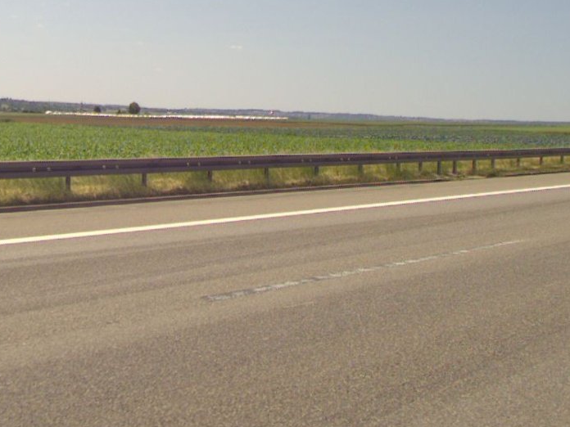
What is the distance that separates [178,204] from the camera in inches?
603

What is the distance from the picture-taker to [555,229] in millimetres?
13184

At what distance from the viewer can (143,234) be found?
1105 cm

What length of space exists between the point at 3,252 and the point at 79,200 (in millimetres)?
5581

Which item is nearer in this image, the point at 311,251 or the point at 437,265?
the point at 437,265

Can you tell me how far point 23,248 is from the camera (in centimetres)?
941

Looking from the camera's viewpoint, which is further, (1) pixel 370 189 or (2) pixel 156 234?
(1) pixel 370 189

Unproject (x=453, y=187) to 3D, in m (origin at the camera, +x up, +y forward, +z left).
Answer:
(0.66, 21.42, -4.01)

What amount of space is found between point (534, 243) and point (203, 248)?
4.43m

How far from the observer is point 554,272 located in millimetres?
9277

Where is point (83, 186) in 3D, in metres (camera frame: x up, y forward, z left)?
(0.52, 16.77, 4.20)

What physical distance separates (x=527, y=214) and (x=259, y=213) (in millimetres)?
4775

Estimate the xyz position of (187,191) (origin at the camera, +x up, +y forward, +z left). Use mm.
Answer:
(421, 16807, 1992)

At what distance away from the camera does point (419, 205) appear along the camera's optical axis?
16.5 metres

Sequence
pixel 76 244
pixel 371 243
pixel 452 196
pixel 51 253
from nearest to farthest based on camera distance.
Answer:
pixel 51 253, pixel 76 244, pixel 371 243, pixel 452 196

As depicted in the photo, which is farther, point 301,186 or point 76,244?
point 301,186

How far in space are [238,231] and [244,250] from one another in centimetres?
201

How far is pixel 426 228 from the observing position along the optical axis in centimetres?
1286

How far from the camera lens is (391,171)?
23791mm

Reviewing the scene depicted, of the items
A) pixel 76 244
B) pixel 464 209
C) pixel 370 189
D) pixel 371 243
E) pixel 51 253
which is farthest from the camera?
pixel 370 189

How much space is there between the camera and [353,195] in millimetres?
18588

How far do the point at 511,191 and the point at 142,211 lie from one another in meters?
10.2

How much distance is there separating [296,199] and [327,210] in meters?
2.21
